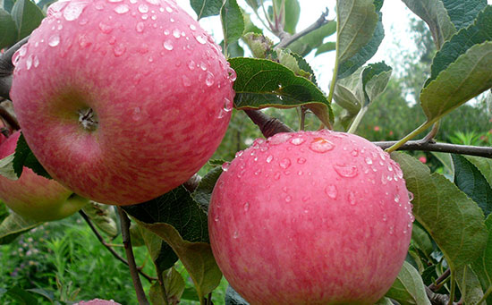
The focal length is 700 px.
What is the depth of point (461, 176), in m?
0.350
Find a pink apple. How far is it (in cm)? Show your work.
Pixel: (310, 220)
Opposite edges: (208, 224), (412, 216)
Apparent span = √((412 − 208)² + (224 − 216)²) = 204 px
True span ≈ 7.7 cm
Depth = focal length × true span ÷ apparent span = 700 × 7.7 ÷ 204 = 26.4 cm
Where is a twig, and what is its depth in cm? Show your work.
Pixel: (131, 258)
Opposite edges: (119, 207), (142, 304)
Apparent span = √((142 − 119)² + (304 − 207)²) = 100 px
True span ≈ 4.8 cm
Depth = focal length × true span ÷ apparent span = 700 × 4.8 ÷ 100 = 33.6 cm
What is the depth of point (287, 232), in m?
0.257
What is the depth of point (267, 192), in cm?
26.3
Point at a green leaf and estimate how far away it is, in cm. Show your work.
Pixel: (182, 234)
Opposite edges: (156, 198), (216, 285)
Apparent span = √((216 − 156)² + (285 − 198)²) = 106 px
True span ≈ 4.6 cm
Depth = focal length × true span ÷ apparent span = 700 × 4.6 ÷ 106 = 30.4 cm
